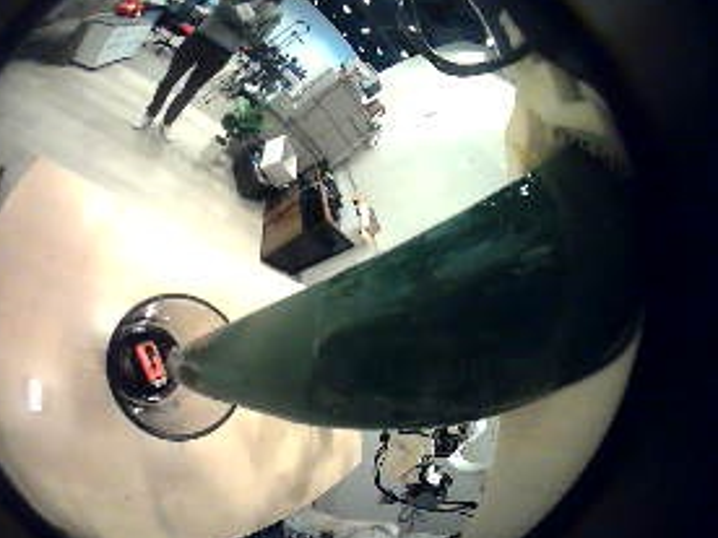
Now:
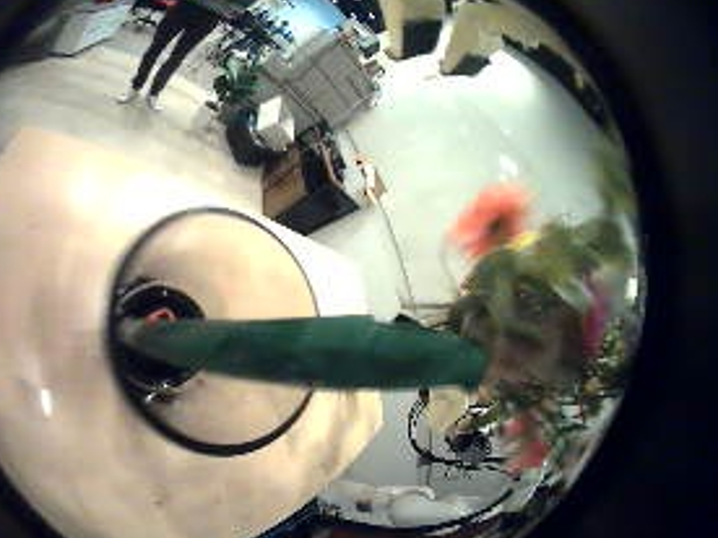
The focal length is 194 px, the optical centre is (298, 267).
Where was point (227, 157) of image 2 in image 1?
[232, 191]
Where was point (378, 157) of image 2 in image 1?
[375, 197]
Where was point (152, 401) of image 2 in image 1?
[135, 411]
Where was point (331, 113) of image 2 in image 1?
[332, 152]
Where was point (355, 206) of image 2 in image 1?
[350, 244]
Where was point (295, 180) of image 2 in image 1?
[293, 217]
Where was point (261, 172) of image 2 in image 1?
[263, 208]
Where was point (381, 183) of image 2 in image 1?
[376, 222]
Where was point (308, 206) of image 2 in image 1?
[305, 243]
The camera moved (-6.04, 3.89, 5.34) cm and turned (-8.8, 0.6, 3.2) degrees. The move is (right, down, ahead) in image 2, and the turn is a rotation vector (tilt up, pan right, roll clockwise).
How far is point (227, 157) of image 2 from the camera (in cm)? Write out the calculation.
Match in image 1: (232, 191)
Lens distortion: too large to triangulate
Depth: about 154.8 cm
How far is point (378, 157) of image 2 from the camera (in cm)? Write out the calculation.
Match in image 1: (375, 197)
Lens distortion: too large to triangulate
Depth: about 148.6 cm
